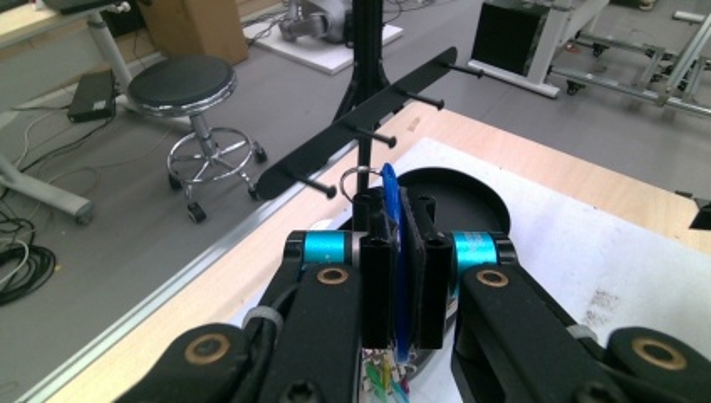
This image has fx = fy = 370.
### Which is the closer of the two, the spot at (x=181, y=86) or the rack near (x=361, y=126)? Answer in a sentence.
Comparing the spot at (x=181, y=86) and the rack near (x=361, y=126), the smaller distance from the camera belongs to the rack near (x=361, y=126).

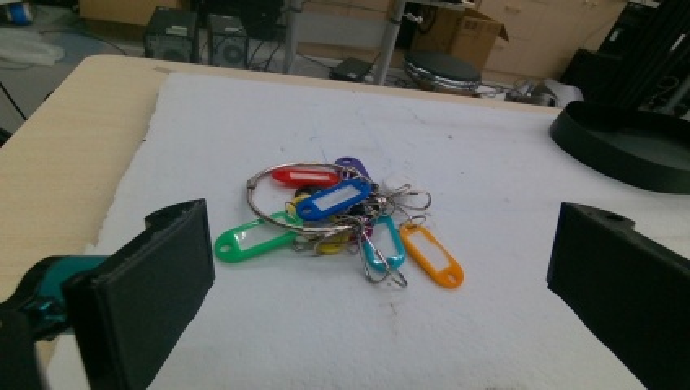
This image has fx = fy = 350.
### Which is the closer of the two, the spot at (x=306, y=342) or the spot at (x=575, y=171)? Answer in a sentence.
Comparing the spot at (x=306, y=342) and the spot at (x=575, y=171), the smaller distance from the camera belongs to the spot at (x=306, y=342).

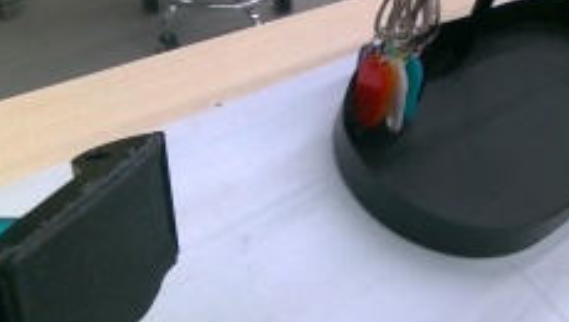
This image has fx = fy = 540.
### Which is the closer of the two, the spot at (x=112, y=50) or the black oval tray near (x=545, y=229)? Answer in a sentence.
Comparing the spot at (x=112, y=50) and the black oval tray near (x=545, y=229), the smaller distance from the camera belongs to the black oval tray near (x=545, y=229).

